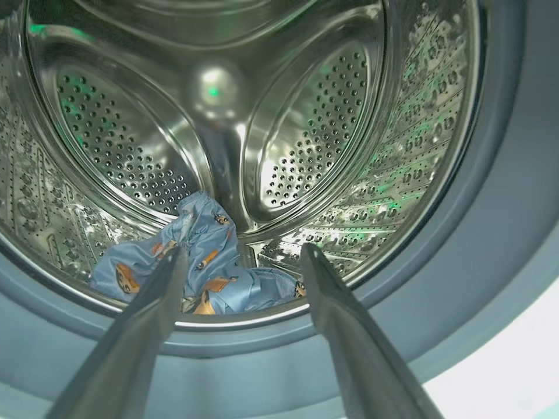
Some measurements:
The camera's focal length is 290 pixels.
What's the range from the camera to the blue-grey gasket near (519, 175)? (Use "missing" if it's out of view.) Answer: 14.1cm
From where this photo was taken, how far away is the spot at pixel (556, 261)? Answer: 13.5cm
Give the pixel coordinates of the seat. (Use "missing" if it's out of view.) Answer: missing
